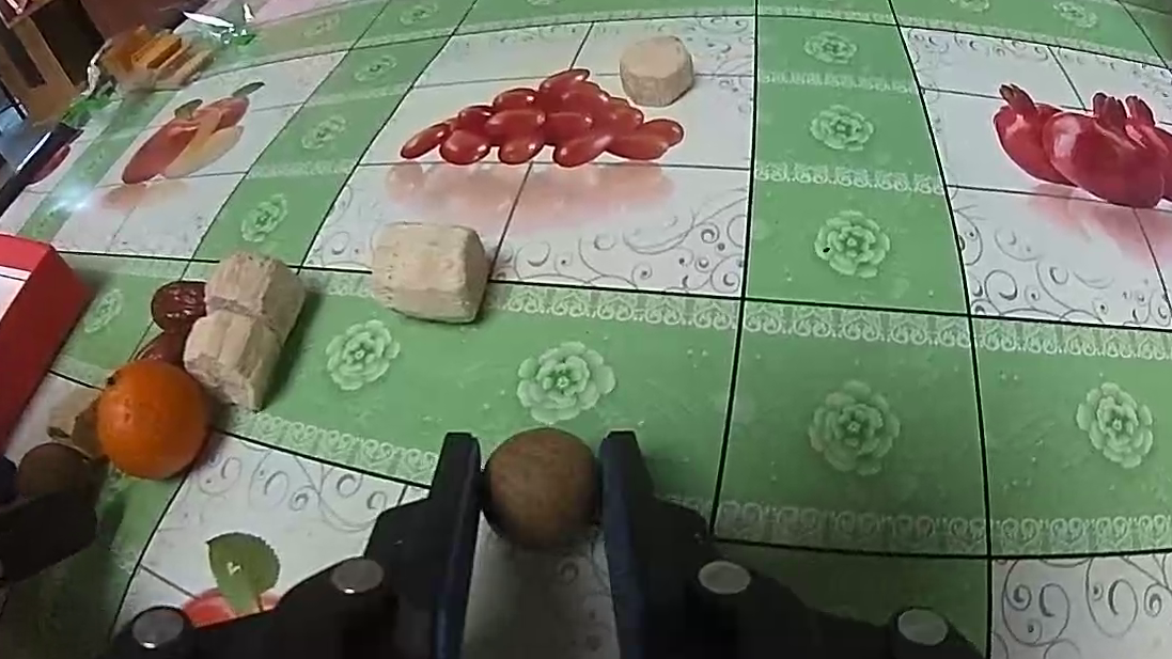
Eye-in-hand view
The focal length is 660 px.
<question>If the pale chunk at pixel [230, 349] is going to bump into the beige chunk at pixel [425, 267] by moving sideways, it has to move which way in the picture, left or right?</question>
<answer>right</answer>
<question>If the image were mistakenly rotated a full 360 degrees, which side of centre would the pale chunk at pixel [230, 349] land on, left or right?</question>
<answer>left</answer>
